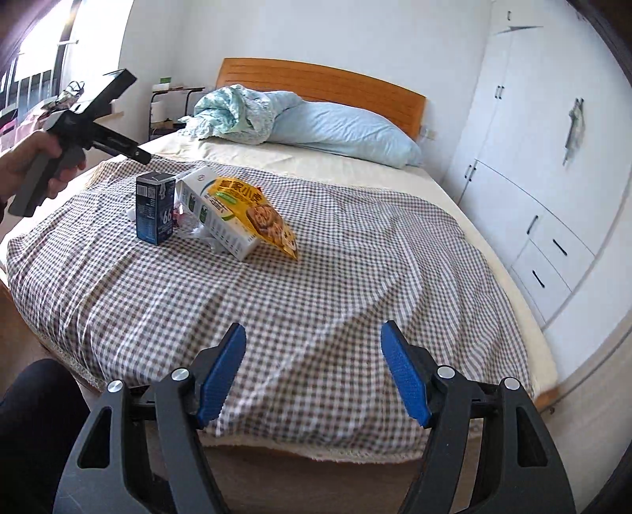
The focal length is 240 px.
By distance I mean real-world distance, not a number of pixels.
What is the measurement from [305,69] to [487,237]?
6.042ft

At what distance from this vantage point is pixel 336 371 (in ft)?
1.029

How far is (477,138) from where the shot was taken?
1.460m

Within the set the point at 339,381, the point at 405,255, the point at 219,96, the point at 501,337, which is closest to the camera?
the point at 339,381

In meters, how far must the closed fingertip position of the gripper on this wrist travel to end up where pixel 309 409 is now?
0.202

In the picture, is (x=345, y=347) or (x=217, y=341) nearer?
(x=217, y=341)

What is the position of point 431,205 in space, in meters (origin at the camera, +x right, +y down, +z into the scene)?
(0.433, -0.211, 0.809)

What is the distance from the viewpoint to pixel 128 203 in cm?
50.2

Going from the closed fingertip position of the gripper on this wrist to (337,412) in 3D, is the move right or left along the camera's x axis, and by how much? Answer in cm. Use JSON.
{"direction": "right", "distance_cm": 2.9}

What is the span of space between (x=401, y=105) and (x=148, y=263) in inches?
80.19

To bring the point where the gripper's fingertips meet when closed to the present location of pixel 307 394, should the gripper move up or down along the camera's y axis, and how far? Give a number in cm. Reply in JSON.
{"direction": "down", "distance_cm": 13.3}

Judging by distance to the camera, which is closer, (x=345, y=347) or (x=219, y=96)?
(x=345, y=347)

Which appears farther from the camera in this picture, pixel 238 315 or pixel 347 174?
pixel 347 174

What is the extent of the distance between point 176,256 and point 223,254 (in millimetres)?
97

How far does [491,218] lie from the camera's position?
1.283m

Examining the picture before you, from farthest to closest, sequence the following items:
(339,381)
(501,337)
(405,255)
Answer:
1. (405,255)
2. (501,337)
3. (339,381)

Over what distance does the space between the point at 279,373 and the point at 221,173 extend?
0.725 m

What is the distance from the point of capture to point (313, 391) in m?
0.284

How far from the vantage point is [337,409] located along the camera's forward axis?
272mm

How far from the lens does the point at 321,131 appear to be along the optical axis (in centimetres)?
121.3

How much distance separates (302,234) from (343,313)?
0.236m

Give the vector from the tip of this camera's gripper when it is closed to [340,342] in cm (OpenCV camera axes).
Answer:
(3.8, 8.4, 22.0)

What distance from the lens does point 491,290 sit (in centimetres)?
53.9

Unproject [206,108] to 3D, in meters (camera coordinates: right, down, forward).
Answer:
(-0.596, -0.855, 1.058)

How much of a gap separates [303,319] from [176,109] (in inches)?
80.62

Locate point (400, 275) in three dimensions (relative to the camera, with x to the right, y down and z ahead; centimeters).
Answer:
(19.2, 2.9, 52.0)

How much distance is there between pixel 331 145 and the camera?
1250 mm
